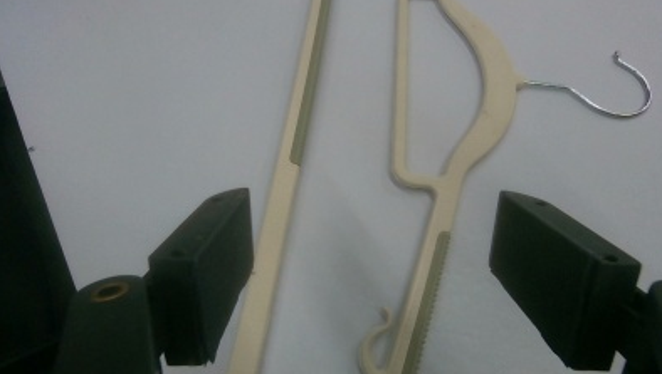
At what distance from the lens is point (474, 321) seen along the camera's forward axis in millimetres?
155

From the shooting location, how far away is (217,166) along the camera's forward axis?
189mm

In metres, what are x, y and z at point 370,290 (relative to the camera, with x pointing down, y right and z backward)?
(0.046, 0.017, -0.161)

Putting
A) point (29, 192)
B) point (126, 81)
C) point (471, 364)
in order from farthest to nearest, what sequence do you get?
point (126, 81)
point (29, 192)
point (471, 364)

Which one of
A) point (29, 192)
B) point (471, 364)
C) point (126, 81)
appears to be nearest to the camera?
point (471, 364)

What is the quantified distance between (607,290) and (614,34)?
246 mm

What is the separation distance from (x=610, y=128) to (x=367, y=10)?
163mm

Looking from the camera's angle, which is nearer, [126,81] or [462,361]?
[462,361]

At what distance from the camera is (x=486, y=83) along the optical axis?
0.212 metres

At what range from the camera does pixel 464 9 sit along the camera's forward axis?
24.1cm

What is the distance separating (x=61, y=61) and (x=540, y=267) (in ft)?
0.876

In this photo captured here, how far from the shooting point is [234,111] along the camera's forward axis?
20.4 centimetres

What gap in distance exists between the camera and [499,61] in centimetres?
22.0

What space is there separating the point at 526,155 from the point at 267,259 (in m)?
0.145

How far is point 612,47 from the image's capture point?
230 mm

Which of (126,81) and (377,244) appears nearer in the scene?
(377,244)

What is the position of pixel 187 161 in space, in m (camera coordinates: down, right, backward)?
(-0.013, -0.074, -0.190)

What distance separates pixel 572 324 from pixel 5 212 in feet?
0.796

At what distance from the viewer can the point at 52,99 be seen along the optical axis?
0.208 meters

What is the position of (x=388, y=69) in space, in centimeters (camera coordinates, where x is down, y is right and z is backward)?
(-7.1, 3.5, -21.8)

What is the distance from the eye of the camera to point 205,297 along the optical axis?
71 mm

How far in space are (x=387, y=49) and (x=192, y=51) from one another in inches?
4.71

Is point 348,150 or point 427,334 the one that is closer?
point 427,334
